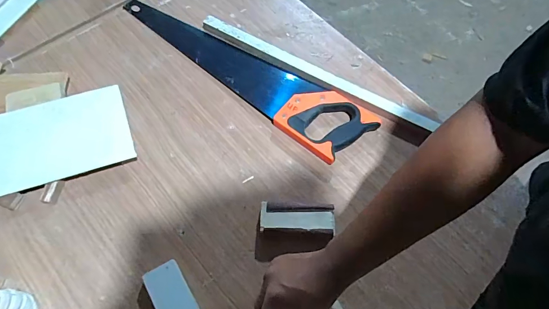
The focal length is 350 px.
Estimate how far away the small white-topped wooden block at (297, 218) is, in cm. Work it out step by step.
Opposite edges: (259, 216), (335, 220)
Real size: about 11.1 cm
Size in pixels = sqrt((335 - 259)^2 + (220 - 216)^2) = 76 px
Depth = focal length * real size / size in pixels = 350 * 11.1 / 76 = 51.1 cm
